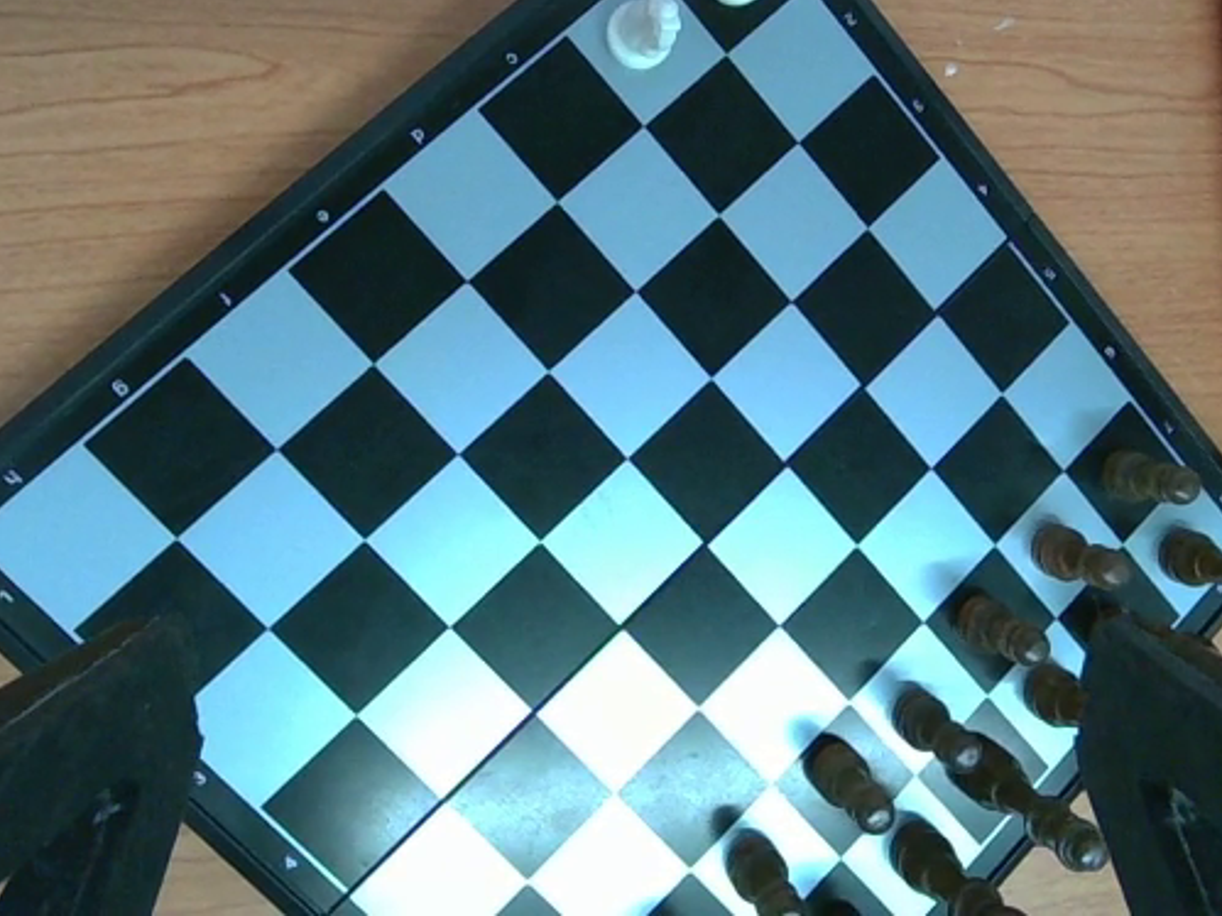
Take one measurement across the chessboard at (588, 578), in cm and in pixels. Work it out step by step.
Real span ≈ 27.9 cm
Edge pixels: (235, 866), (1033, 216)
Span in pixels = √((1033 − 235)² + (866 − 216)²) = 1029 px
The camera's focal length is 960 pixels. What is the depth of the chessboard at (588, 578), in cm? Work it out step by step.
Distance from the camera = focal length × real span / span in pixels = 960 × 27.9 / 1029 = 26.0 cm
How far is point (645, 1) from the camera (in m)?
0.237
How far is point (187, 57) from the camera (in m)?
0.248
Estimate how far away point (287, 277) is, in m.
0.238
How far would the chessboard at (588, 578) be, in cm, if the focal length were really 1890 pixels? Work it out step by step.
Distance from the camera = focal length × real span / span in pixels = 1890 × 27.9 / 1029 = 51.2 cm
